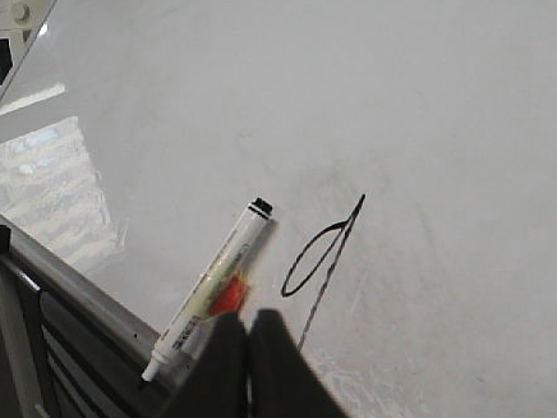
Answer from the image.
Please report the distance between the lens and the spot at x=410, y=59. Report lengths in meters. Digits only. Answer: 0.380
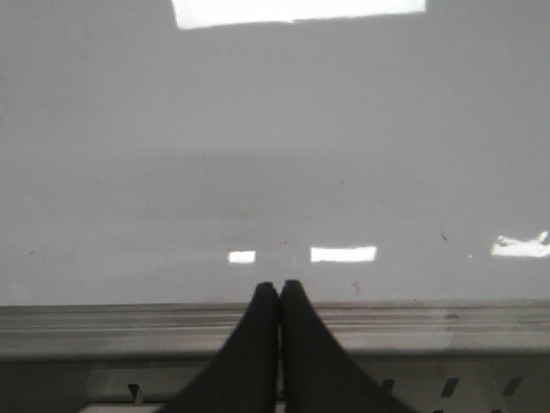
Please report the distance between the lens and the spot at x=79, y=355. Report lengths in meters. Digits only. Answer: 0.158
